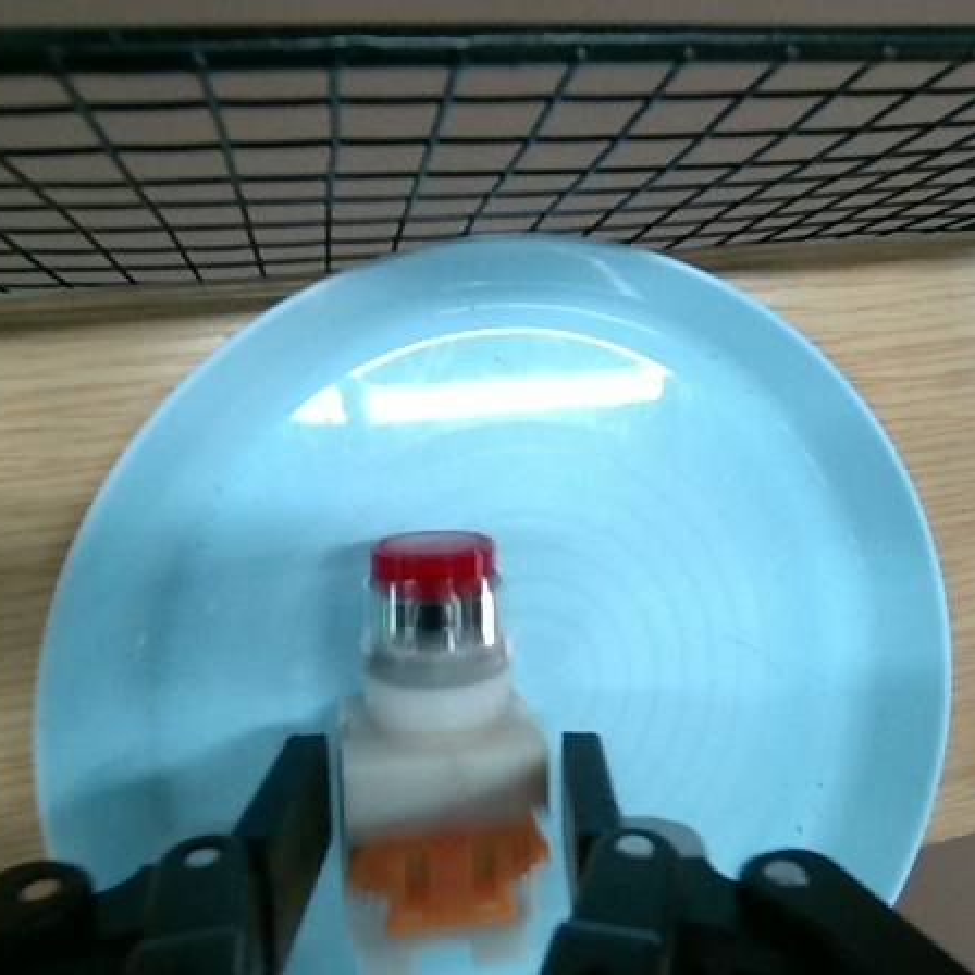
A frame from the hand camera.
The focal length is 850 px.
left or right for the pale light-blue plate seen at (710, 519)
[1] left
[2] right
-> 2
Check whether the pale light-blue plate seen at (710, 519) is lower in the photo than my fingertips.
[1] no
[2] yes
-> 1
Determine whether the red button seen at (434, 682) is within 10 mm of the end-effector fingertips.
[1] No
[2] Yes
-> 1
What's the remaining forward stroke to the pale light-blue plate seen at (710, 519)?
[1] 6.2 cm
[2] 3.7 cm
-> 1
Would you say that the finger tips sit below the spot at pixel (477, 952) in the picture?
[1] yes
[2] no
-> 2
